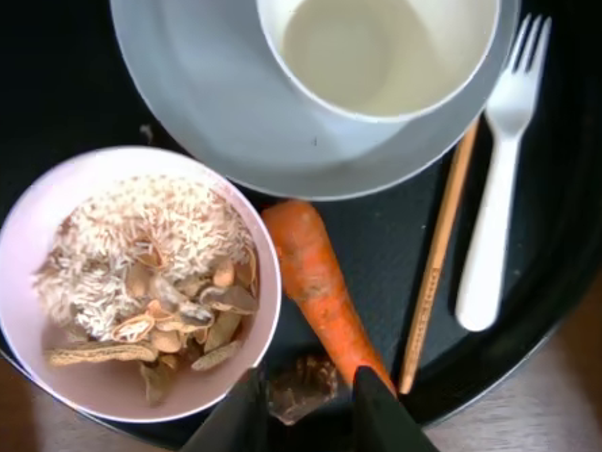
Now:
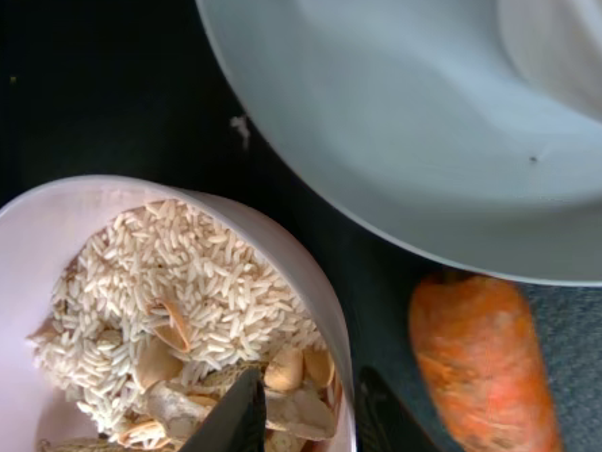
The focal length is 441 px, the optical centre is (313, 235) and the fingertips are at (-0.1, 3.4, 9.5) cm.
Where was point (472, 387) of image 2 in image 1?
[294, 256]
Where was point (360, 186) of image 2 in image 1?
[227, 160]
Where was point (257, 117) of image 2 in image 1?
[165, 124]
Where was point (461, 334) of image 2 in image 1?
[284, 227]
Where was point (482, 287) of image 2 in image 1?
[293, 204]
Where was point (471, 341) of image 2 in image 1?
[289, 229]
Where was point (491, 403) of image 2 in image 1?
[305, 264]
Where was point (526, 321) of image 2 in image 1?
[317, 218]
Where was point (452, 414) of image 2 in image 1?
[288, 278]
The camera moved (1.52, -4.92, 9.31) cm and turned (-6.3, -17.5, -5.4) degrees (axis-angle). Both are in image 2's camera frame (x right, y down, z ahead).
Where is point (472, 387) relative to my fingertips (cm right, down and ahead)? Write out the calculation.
In image 1: (294, 256)
Lens distortion: small
With the camera's turn undone = (294, 256) rotated by (6.3, 17.5, 5.4) degrees = (432, 212)
Parallax in y = 212 − 387 = -175 px
Pixels from centre = 212 − 235 = -23 px
Depth = (focal length × move down − pixels from centre × move ahead) / parallax = (441 × (-4.92) − (-23) × 9.31) / (-175) = (-2169.72 − (-214.13)) / (-175) = -1955.59 / (-175) = 11.2 cm
Right of the camera = (x − centre x) × depth / focal length = (472 − 313) × 11.2 / 441 = 4.0 cm
Down from the camera = (y − centre y) × depth / focal length = (387 − 235) × 11.2 / 441 = 3.9 cm
From the fingertips = (right, down, depth) − fingertips = (4.0, 3.9, 11.2) − (-0.1, 3.4, 9.5) = (4.1, 0.5, 1.7) cm
Between the fingers? maybe
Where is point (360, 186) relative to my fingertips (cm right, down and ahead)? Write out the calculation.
In image 1: (227, 160)
Lens distortion: small
With the camera's turn undone = (227, 160) rotated by (6.3, 17.5, 5.4) degrees = (372, 108)
Parallax in y = 108 − 186 = -78 px
Pixels from centre = 108 − 235 = -127 px
Depth = (focal length × move down − pixels from centre × move ahead) / parallax = (441 × (-4.92) − (-127) × 9.31) / (-78) = (-2169.72 − (-1182.37)) / (-78) = -987.35 / (-78) = 12.7 cm
Right of the camera = (x − centre x) × depth / focal length = (360 − 313) × 12.7 / 441 = 1.4 cm
Down from the camera = (y − centre y) × depth / focal length = (186 − 235) × 12.7 / 441 = -1.4 cm
From the fingertips = (right, down, depth) − fingertips = (1.4, -1.4, 12.7) − (-0.1, 3.4, 9.5) = (1.5, -4.8, 3.2) cm
Between the fingers? no
